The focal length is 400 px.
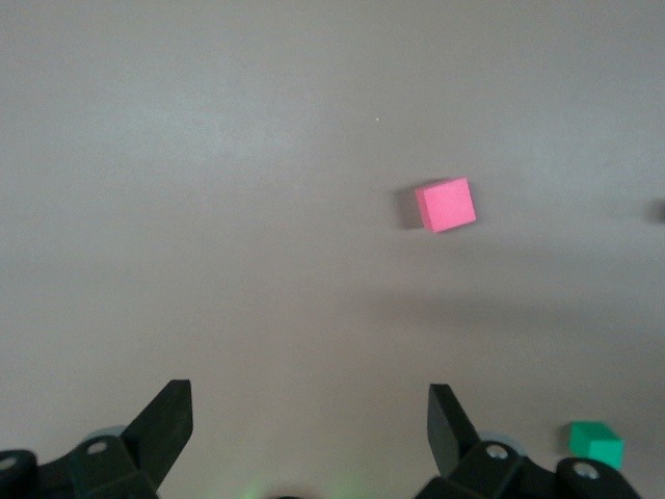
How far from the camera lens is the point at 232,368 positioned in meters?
0.642

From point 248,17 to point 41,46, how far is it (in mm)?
294

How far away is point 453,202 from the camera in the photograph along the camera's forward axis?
53.4 centimetres

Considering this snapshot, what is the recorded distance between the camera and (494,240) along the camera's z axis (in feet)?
1.972

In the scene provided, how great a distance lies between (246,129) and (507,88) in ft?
1.225

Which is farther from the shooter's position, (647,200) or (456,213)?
(647,200)

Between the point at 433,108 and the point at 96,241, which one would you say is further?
the point at 96,241

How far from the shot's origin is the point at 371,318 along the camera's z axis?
62.5 centimetres

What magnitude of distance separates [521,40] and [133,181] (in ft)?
1.925

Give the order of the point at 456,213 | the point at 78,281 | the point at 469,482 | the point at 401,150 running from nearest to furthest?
the point at 469,482 < the point at 456,213 < the point at 401,150 < the point at 78,281

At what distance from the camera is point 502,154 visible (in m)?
0.579

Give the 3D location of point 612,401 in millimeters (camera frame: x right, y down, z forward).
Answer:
(448, 239, 646)

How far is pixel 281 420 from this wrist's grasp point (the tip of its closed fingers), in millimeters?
542

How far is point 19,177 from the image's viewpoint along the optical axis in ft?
1.939

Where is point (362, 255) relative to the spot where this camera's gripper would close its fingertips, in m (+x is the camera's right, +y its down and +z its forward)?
(0.050, -0.060, 0.443)

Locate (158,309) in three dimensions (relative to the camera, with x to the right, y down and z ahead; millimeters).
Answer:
(-276, 86, 625)

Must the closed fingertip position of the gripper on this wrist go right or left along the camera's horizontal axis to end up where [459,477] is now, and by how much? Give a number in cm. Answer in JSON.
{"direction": "right", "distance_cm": 3.9}

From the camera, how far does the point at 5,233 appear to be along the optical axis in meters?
0.606

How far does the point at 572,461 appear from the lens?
0.328ft

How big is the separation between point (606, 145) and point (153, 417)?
2.193 feet

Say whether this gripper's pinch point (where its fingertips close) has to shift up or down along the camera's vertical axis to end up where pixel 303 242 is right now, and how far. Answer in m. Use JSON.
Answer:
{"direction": "up", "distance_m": 0.079}

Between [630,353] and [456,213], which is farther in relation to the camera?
[630,353]

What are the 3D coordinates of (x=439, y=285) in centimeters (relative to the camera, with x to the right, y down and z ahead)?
(15.7, 4.8, 61.4)

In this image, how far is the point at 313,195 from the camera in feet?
1.943

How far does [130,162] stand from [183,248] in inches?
5.74

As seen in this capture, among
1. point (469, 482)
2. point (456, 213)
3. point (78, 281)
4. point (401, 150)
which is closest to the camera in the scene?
point (469, 482)

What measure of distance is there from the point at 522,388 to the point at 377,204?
0.378m
